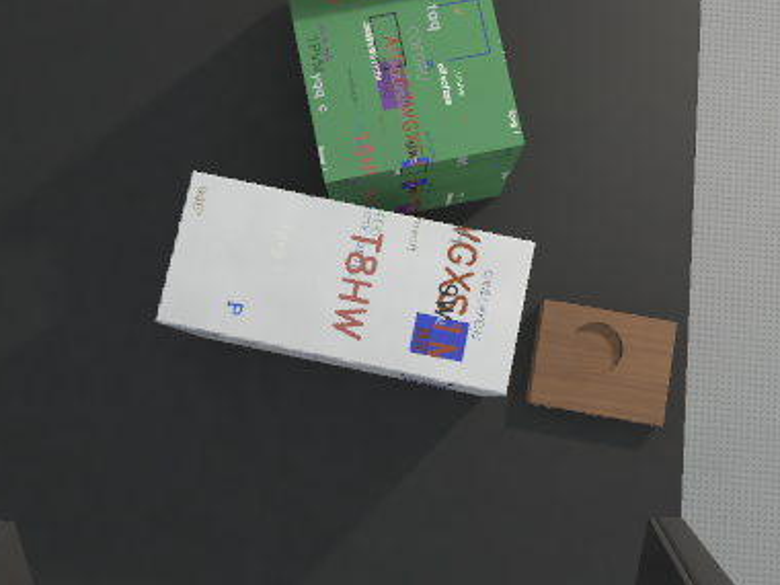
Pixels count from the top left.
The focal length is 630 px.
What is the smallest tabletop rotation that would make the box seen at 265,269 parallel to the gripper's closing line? ~12°.
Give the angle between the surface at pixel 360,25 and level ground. ~0°.
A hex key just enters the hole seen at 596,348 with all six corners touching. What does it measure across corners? ~2.6 cm.
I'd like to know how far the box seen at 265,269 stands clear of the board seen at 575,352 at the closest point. ~1.9 cm.
